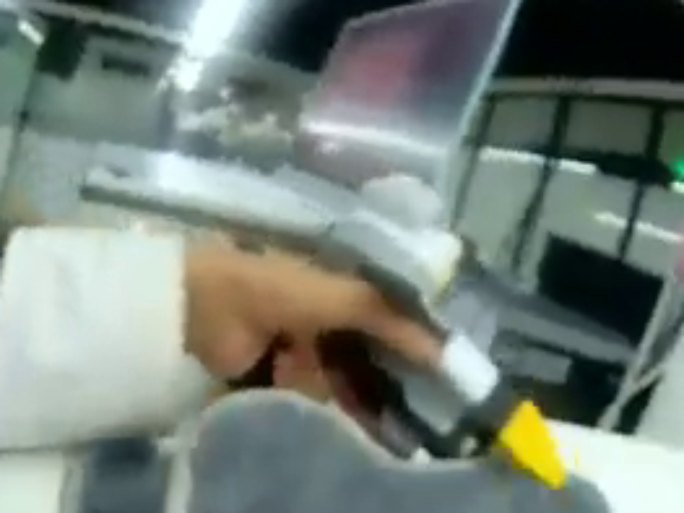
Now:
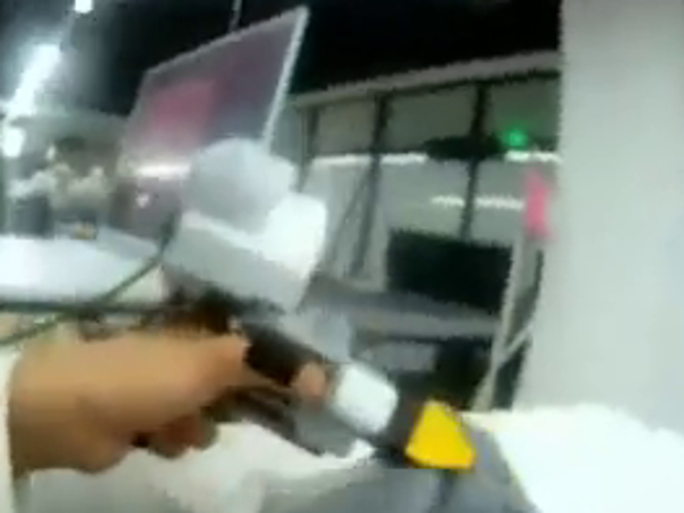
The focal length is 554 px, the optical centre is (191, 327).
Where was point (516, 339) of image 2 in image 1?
[649, 375]
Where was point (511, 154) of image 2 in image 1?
[677, 186]
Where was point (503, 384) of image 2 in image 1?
[628, 415]
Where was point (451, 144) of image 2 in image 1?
[623, 161]
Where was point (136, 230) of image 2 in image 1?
[320, 173]
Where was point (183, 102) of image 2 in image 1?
[382, 59]
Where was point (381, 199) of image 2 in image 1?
[545, 202]
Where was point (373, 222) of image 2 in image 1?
[534, 224]
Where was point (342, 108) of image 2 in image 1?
[521, 101]
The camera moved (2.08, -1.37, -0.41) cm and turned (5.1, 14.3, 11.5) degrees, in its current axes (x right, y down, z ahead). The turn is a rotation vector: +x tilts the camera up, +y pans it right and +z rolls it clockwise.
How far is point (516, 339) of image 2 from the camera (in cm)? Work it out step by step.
In image 1: (649, 375)
Lens distortion: too large to triangulate
Depth by eye ≈ 233.3 cm
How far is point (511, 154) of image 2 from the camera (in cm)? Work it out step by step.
In image 1: (677, 186)
Lens distortion: too large to triangulate
Depth by eye ≈ 302.2 cm
